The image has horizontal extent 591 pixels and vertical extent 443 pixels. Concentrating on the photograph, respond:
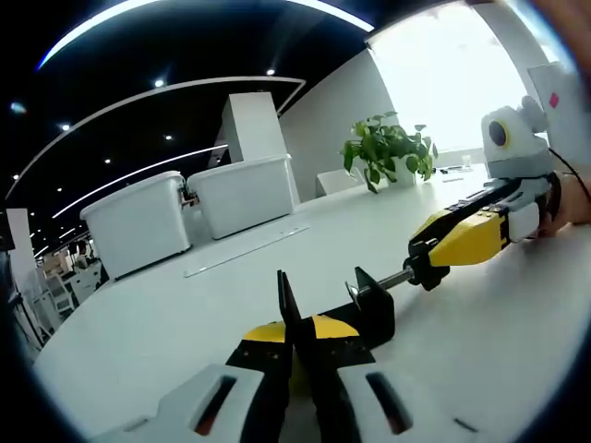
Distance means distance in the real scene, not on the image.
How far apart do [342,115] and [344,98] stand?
0.295 meters

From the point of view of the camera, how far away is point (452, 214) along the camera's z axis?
123 mm

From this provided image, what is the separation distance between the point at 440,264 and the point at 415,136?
2.454 feet

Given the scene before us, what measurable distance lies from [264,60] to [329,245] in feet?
10.038

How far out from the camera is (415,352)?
0.078 m

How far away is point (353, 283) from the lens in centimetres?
17.4

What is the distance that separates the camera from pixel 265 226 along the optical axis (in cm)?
65.7

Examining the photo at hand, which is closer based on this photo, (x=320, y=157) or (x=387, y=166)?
(x=387, y=166)

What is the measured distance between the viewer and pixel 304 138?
3.586 metres

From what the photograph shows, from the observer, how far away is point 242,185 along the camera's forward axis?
2.176ft

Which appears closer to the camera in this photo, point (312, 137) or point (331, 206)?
point (331, 206)

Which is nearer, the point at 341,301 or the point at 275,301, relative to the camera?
the point at 341,301

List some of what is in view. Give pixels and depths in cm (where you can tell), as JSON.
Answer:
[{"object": "black knob", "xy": [427, 268], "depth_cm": 10.7}, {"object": "bright window", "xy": [443, 83]}, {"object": "leafy green plant", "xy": [386, 149], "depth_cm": 64.9}, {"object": "black clamp", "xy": [369, 309], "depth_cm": 9.7}, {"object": "white desk", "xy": [166, 332], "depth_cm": 14.6}, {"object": "thin flat strip", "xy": [245, 251]}]

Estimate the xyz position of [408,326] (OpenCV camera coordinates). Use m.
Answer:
(0.069, 0.065, 0.099)

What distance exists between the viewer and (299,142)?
3744mm

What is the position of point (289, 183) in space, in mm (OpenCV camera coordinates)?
(-50, -167, 778)

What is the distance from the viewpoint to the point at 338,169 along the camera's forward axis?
122.55 inches

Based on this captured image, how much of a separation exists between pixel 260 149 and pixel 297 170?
1474mm
